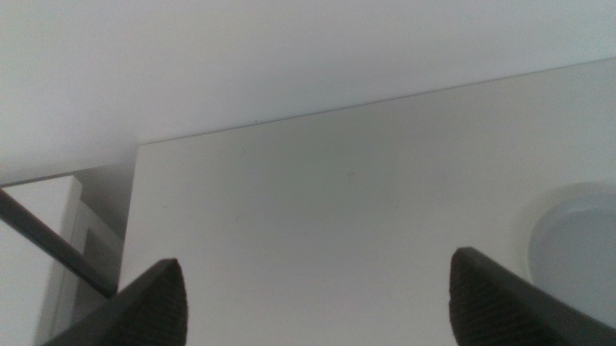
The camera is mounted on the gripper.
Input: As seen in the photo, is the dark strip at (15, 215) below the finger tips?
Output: no
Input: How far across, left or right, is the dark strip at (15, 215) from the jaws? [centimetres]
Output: 24.5cm left
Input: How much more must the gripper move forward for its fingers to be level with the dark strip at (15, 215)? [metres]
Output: 0.226m
